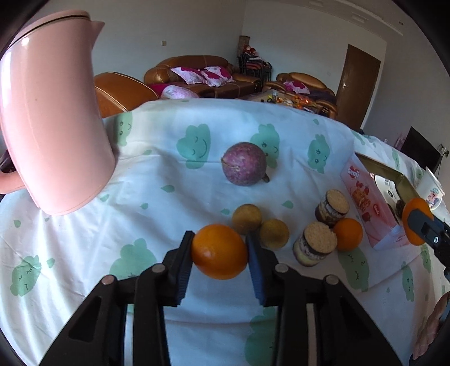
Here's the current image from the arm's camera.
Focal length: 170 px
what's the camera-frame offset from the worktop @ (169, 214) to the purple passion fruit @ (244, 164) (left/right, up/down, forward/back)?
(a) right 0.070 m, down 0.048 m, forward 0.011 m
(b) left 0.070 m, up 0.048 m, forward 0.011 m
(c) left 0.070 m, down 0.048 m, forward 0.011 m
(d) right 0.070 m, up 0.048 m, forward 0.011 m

(d)

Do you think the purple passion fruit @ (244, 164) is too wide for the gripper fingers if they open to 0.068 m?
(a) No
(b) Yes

(a)

